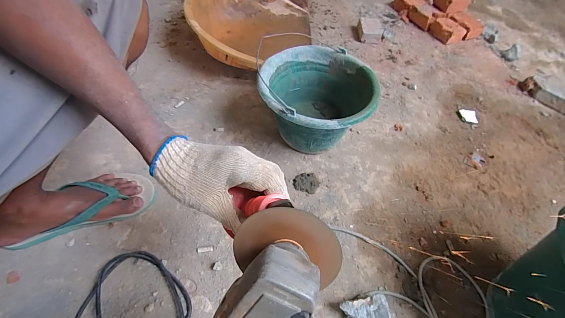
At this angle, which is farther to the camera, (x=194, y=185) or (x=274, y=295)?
(x=194, y=185)

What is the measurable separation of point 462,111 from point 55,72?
91.3 centimetres

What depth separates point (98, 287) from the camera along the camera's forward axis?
0.45 m

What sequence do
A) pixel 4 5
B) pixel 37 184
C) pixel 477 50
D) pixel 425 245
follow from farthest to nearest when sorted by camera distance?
pixel 477 50 > pixel 425 245 > pixel 37 184 > pixel 4 5

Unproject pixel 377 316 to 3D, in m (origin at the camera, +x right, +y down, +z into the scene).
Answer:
(0.161, 0.265, 0.453)

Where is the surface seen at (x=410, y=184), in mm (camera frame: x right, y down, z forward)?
(311, 62, 650)

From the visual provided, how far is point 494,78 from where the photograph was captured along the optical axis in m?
0.88

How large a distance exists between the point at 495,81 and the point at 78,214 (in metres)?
1.19

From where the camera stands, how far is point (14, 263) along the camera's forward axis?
18.79 inches

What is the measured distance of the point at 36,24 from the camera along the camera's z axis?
9.63 inches

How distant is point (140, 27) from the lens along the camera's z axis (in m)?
0.37

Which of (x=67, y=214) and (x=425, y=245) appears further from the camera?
(x=425, y=245)

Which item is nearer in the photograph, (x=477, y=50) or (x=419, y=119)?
(x=419, y=119)

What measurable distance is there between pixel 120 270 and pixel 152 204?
0.14 m

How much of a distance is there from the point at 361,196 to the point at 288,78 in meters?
0.34

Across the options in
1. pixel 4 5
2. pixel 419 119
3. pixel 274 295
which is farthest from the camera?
pixel 419 119

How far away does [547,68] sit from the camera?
921mm

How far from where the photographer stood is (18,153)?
298 millimetres

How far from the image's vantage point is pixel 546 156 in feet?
2.36

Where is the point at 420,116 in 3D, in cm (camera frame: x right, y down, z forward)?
(39.9, -12.2, 77.5)

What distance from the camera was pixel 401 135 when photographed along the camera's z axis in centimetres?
73.4

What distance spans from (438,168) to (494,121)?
272 mm

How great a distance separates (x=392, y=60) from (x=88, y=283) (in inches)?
39.00
